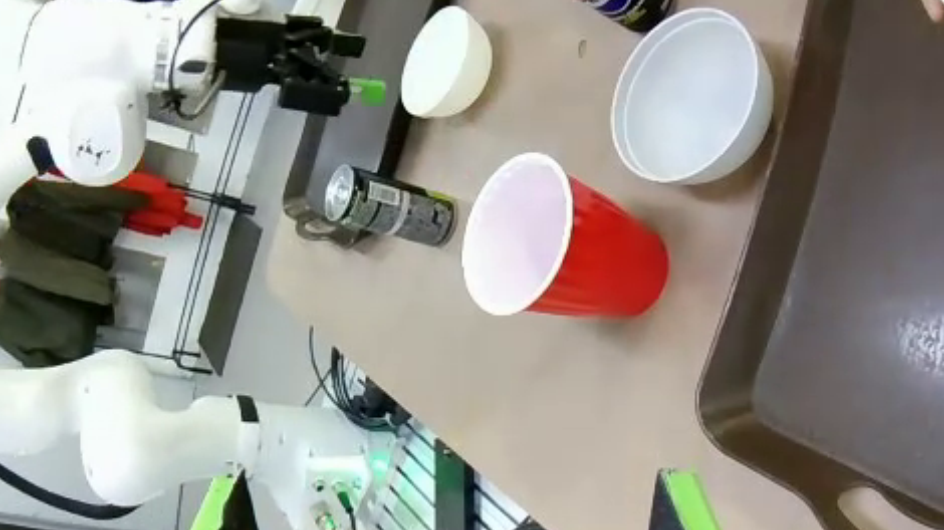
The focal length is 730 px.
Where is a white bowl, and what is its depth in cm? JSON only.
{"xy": [695, 87], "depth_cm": 45.6}
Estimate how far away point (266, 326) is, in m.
3.81
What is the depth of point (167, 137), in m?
4.03
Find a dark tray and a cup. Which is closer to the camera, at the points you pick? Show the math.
Dark tray: at (896, 348), depth ≈ 31.5 cm
Cup: at (557, 272), depth ≈ 39.2 cm
Comparison: 31.5 < 39.2
Closer: dark tray
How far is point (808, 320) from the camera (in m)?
0.36
